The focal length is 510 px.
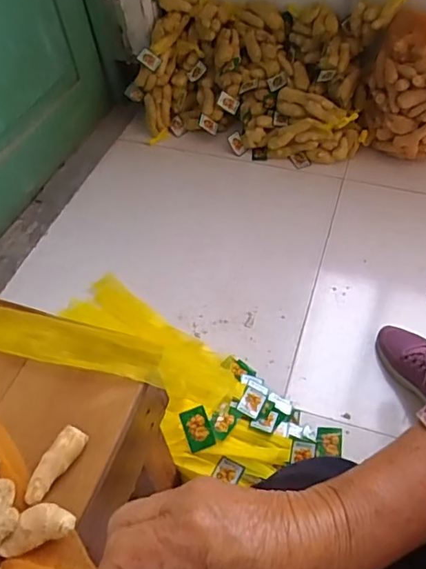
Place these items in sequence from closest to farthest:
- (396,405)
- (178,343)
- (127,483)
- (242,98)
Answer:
(127,483) → (396,405) → (178,343) → (242,98)

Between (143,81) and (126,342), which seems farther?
(143,81)

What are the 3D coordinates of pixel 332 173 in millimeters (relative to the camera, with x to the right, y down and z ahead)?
(333, -310, 1380)

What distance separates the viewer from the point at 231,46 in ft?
5.154

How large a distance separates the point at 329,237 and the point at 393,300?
0.233 metres

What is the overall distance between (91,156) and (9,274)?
0.517 m

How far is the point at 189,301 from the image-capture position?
1108 mm

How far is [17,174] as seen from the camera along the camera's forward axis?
53.80 inches

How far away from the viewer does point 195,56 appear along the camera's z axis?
1.621 m

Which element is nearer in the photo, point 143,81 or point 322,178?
point 322,178

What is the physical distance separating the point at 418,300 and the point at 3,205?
1.032m

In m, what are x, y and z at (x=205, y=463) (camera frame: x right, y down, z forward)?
(-0.010, 0.276, 0.814)

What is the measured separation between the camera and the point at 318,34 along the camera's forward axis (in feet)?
4.737

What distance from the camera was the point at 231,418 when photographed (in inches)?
33.71

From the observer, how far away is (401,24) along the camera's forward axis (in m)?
1.317

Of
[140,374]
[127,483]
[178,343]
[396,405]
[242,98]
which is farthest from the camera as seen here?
[242,98]

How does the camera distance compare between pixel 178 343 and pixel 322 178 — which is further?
pixel 322 178

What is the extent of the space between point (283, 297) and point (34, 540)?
2.533 ft

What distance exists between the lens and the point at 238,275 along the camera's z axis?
1.153m

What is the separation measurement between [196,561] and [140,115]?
5.119 ft

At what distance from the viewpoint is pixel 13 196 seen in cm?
136.7

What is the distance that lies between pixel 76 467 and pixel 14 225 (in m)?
1.030

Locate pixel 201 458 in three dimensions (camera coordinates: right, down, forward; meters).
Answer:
(-0.016, 0.269, 0.818)
